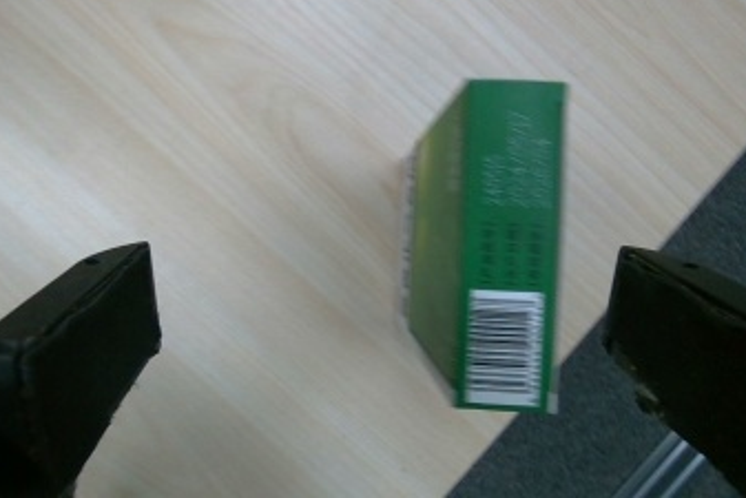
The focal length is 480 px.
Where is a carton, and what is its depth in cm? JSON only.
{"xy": [488, 242], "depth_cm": 13.2}
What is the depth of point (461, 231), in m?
0.13
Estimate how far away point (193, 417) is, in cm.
26.9
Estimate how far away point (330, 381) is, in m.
0.27
